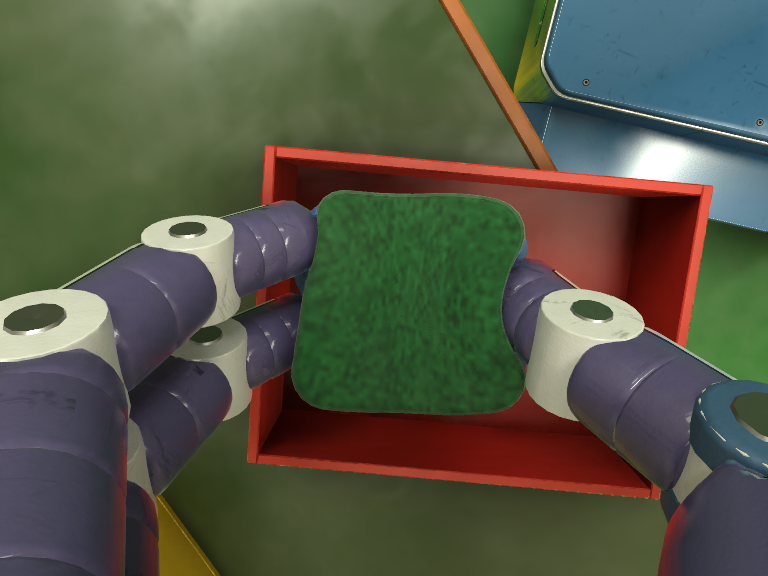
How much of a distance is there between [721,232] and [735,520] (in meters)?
1.076

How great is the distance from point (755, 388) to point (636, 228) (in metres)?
0.115

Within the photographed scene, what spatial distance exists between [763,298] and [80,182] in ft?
3.670

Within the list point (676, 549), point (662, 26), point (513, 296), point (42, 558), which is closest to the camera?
point (42, 558)

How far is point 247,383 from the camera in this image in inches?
4.67

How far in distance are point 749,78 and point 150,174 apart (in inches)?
29.67

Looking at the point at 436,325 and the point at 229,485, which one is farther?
the point at 229,485

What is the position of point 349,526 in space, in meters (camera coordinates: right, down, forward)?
(-0.013, 0.088, 0.210)

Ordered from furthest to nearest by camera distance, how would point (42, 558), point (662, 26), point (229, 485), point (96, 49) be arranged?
1. point (662, 26)
2. point (229, 485)
3. point (96, 49)
4. point (42, 558)

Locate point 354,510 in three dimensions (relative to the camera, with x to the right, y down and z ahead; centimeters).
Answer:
(-1.1, 8.2, 20.9)

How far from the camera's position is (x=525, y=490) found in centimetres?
20.7

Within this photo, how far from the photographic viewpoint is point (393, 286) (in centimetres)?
11.9

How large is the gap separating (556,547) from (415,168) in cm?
15.1

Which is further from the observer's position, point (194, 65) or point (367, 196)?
point (194, 65)

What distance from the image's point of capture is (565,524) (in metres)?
0.209

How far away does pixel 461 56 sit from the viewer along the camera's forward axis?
185 millimetres

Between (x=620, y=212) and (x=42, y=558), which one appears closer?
(x=42, y=558)

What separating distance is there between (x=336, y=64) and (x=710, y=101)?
675 mm

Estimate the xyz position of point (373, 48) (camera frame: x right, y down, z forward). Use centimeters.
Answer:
(-0.3, -7.8, 18.4)

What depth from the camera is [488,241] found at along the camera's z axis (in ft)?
0.381

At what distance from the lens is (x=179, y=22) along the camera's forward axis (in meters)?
0.184

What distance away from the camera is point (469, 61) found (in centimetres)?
18.5

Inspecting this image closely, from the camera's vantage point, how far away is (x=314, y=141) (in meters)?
0.189
